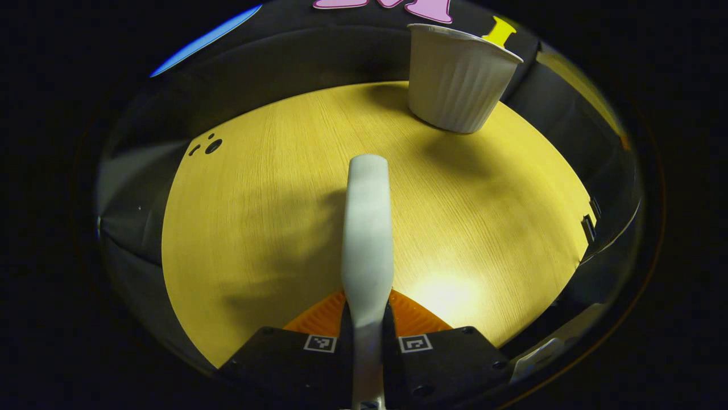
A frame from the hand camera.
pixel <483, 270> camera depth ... 16 centimetres
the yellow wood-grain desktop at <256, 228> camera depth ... 19 centimetres
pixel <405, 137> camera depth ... 25 centimetres
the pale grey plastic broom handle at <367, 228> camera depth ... 11 centimetres
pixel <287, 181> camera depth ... 22 centimetres
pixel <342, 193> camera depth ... 21 centimetres
